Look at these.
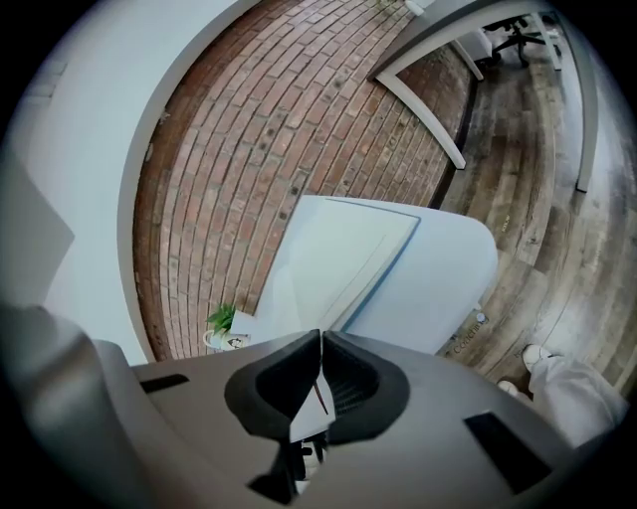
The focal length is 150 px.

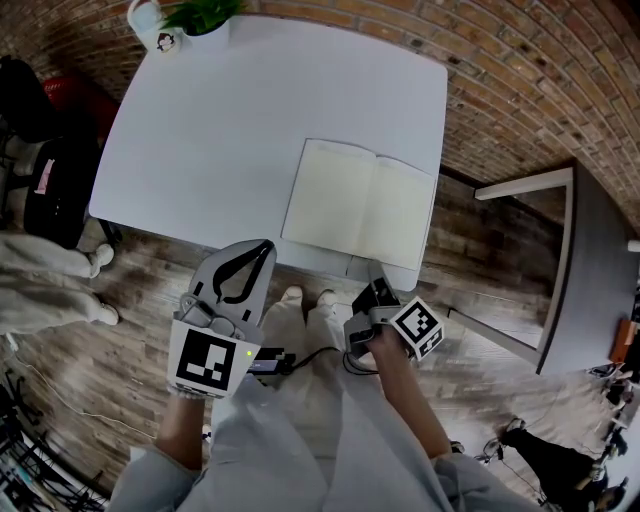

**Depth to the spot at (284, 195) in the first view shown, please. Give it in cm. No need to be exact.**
58 centimetres

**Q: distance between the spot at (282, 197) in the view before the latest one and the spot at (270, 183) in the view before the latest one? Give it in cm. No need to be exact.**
7 centimetres

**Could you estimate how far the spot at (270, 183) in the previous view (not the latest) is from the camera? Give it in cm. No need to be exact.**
54 centimetres

